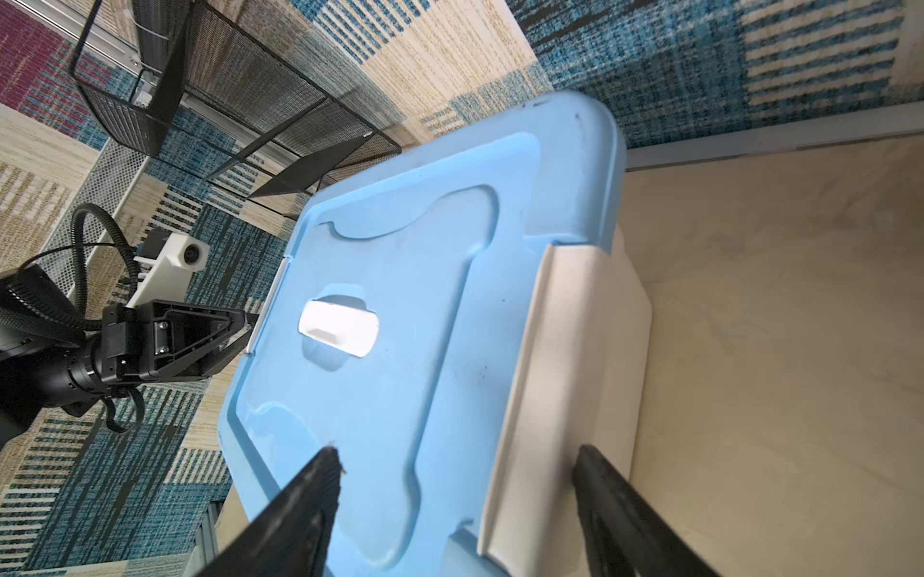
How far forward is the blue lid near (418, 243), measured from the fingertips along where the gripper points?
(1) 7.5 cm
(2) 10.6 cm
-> 2
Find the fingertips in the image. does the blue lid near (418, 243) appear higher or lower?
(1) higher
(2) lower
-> 1
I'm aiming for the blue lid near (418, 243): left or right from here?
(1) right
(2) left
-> 2
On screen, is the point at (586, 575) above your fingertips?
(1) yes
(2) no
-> 2
